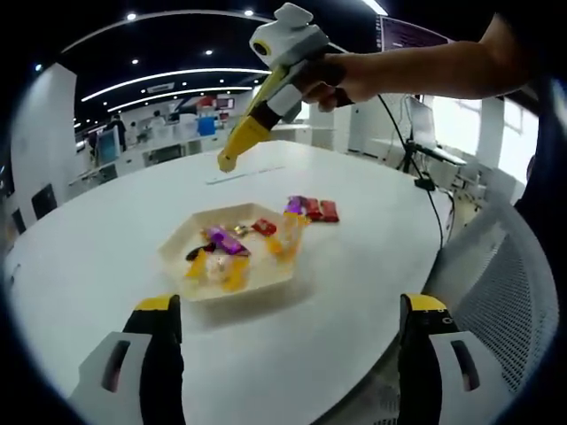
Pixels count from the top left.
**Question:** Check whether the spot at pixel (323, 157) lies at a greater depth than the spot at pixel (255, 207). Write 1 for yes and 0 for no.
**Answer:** 1

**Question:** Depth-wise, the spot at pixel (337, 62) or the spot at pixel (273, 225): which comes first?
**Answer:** the spot at pixel (337, 62)

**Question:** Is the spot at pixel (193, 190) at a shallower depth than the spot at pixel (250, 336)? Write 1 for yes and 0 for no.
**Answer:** 0

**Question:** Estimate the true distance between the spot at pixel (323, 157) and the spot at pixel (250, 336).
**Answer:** about 85.5cm

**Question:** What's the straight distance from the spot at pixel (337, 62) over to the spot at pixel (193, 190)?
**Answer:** about 48.6cm

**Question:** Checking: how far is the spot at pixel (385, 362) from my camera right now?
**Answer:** about 12.6cm

